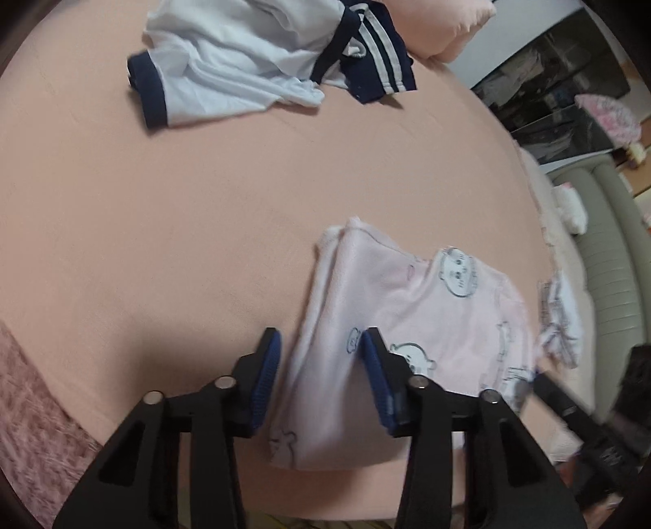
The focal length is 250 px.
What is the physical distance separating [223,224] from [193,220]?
1.6cm

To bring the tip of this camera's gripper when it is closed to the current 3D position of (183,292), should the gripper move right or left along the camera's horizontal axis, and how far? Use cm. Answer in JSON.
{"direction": "left", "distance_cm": 6.5}

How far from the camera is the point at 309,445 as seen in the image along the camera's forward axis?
101 millimetres

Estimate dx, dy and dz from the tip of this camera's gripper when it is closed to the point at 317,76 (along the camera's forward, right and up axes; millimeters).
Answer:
(52, -3, 213)

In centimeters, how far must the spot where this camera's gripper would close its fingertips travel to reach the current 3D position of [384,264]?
5.5

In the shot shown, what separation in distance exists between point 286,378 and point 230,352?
31 millimetres

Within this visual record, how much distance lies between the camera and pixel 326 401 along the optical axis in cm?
10.9

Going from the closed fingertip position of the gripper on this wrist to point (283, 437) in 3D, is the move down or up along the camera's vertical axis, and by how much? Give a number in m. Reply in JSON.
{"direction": "down", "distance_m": 0.049}

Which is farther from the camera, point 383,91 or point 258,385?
point 383,91

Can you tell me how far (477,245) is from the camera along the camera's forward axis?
24.3cm

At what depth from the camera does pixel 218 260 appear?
0.386 feet

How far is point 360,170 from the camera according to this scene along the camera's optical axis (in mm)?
188

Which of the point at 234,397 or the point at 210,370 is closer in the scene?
the point at 234,397

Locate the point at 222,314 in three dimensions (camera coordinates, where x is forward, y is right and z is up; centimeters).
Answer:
(11.4, -4.8, -2.2)

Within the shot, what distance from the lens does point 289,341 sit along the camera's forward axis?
0.126 metres

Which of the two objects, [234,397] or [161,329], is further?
[161,329]

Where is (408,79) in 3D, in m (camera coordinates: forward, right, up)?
(0.219, 0.102, 0.222)

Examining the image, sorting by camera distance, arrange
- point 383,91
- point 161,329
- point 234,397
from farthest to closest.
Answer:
point 383,91, point 161,329, point 234,397

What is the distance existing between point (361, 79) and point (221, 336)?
27.6cm

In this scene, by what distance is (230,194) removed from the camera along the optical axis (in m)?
0.131

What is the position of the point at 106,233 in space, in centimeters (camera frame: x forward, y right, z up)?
(9.3, -11.1, 1.8)

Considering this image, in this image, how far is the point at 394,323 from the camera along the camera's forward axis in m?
0.141

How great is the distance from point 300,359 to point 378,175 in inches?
6.22

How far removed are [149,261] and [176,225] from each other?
2.3cm

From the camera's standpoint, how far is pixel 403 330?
14.2 cm

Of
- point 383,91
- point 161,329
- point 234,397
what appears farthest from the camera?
point 383,91

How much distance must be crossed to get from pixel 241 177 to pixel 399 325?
0.423ft
